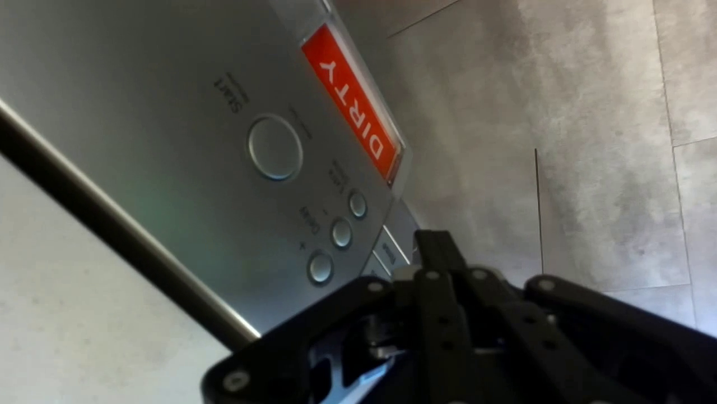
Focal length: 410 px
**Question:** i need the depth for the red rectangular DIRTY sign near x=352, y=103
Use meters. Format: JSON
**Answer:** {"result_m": 0.192}

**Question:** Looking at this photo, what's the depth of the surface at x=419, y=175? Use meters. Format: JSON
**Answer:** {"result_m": 0.969}

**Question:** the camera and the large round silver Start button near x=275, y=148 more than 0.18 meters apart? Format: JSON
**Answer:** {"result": false}

